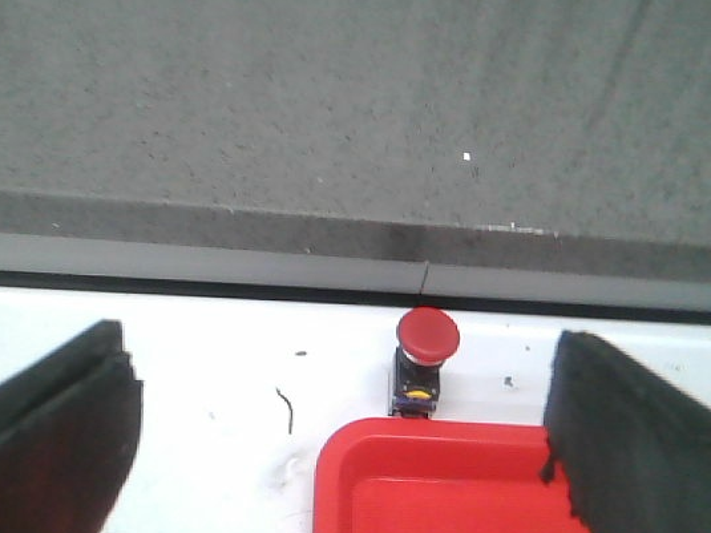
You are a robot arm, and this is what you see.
So which is further, the spot at pixel (465,323) or the spot at pixel (360,447)?
a. the spot at pixel (360,447)
b. the spot at pixel (465,323)
b
how far the spot at pixel (682,133) from the spot at pixel (200,91)
a. 25.7 cm
b. 40.4 cm
b
What is the distance between the camera and the spot at pixel (682,133)?
a. 32.3 cm
b. 55.0 cm
b
Now find how far the spot at pixel (592,444) is from the spot at pixel (360,447).
a. 30.7 cm
b. 60.0 cm
a
